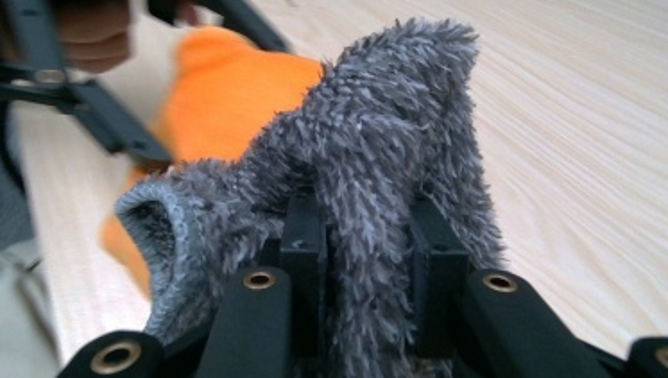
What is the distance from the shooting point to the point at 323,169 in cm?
8.7

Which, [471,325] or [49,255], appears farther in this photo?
[49,255]

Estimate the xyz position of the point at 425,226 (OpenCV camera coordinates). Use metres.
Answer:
(0.018, 0.008, 0.079)

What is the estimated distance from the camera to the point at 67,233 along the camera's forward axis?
212 mm

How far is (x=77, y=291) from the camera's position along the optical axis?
0.190m

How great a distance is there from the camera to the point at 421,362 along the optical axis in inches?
3.09

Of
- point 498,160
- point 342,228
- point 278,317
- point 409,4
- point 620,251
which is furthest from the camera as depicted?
point 409,4

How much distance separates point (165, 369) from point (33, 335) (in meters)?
0.279

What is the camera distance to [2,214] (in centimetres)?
97.1

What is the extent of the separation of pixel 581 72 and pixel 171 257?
0.356 m

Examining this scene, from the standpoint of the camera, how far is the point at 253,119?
0.122m

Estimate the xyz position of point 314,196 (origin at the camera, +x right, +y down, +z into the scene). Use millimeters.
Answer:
(-5, 2, 91)

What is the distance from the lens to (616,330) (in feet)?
0.617

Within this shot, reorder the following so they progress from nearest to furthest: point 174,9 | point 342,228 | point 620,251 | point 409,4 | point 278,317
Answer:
point 278,317
point 342,228
point 174,9
point 620,251
point 409,4

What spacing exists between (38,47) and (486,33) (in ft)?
1.163

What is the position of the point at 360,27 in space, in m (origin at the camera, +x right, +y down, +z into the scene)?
(0.025, -0.153, 0.369)

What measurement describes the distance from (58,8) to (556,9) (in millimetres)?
431

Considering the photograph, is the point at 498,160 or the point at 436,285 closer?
the point at 436,285

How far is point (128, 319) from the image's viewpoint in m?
0.182

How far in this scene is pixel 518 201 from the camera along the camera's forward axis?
0.778 ft

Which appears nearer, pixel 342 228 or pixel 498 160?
pixel 342 228

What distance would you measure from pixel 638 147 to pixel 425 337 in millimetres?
276

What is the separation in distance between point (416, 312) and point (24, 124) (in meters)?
0.316
